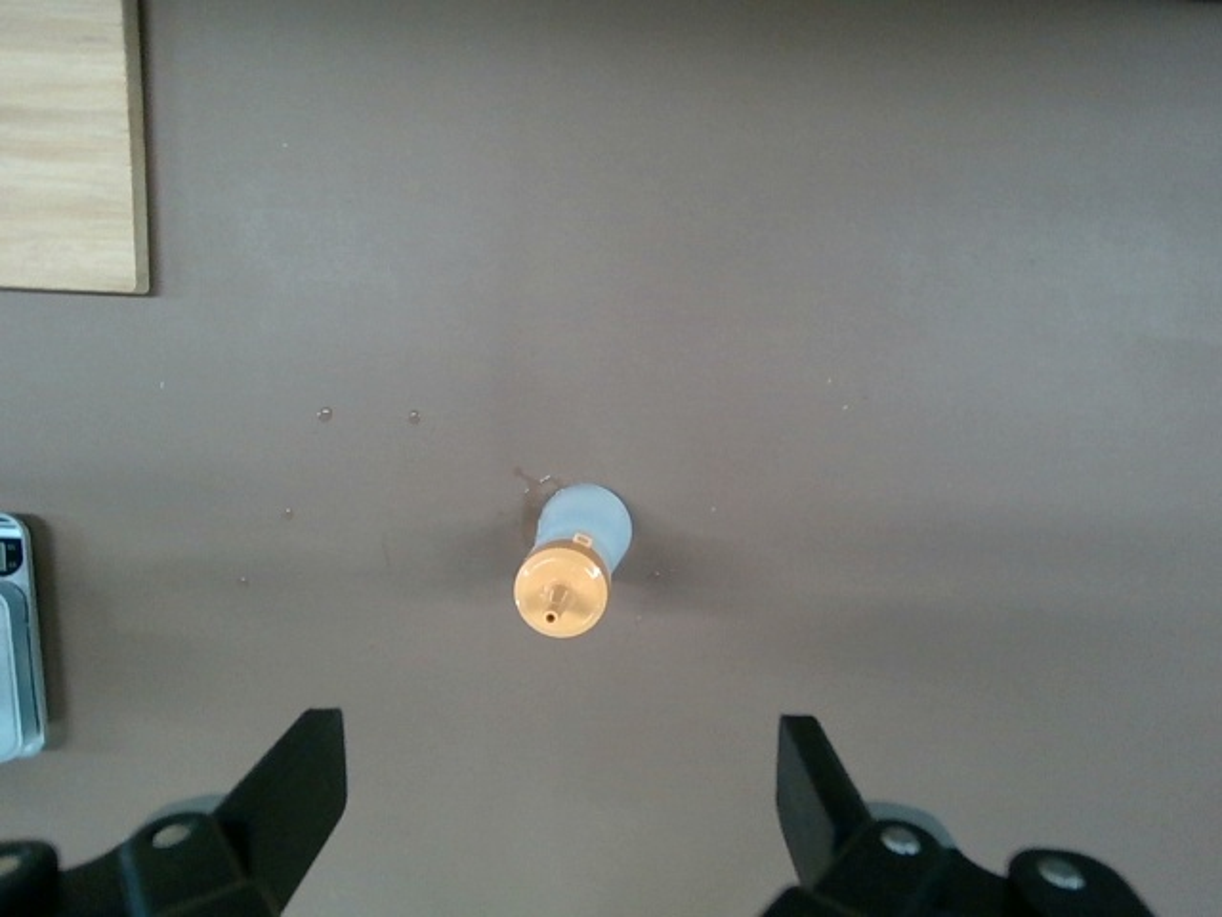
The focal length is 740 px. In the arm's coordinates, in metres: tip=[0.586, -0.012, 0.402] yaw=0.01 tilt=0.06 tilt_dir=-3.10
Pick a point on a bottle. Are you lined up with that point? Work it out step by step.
Bottle: at (569, 566)
Where the gripper would land: (627, 477)
Offset right in the picture ≈ -0.027 m
Offset up in the picture ≈ -0.028 m
Picture right, in the arm's axes = (cos(yaw), sin(yaw)) = (cos(0.01), sin(0.01)) = (1.000, 0.010)
Picture up, in the arm's axes = (-sin(yaw), cos(yaw)) = (-0.010, 1.000)
Move = offset right × picture right + offset up × picture up = -0.027 × (1.000, 0.010) + (-0.028) × (-0.010, 1.000) = (-0.027, -0.028) m
Target = tip + move = (0.586, -0.012) + (-0.027, -0.028) = (0.559, -0.040) m
Distance to move = √((-0.027)² + (-0.028)²) = 0.039 m
Lined up (within 0.02 m)? 0.039 ≥ 0.02, so no
